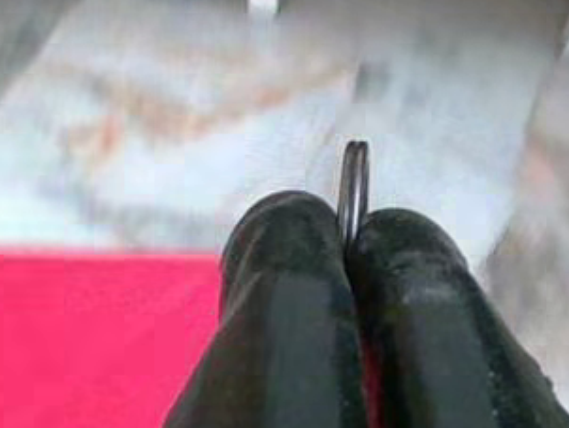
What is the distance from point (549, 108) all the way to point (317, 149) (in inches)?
11.57

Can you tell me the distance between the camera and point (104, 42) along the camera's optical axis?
38.80 inches

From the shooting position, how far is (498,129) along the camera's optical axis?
912 mm

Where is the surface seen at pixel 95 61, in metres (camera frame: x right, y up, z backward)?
(-0.242, 0.194, -0.971)

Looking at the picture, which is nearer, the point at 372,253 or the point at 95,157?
the point at 372,253

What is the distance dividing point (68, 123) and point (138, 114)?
0.08 metres

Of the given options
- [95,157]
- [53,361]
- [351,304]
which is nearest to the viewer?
[351,304]

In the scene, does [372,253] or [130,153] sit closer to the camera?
[372,253]

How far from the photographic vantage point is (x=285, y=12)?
1012 mm

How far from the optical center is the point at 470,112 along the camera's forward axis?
0.93 m

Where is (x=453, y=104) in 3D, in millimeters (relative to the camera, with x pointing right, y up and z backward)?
(207, 134, -931)

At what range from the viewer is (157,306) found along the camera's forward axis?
30.2 centimetres

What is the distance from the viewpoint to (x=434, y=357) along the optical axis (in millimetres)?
63

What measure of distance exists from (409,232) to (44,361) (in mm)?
239

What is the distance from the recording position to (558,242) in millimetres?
837

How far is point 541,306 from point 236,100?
431 mm

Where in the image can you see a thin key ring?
[353,185]

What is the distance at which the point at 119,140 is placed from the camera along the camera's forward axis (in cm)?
90.9
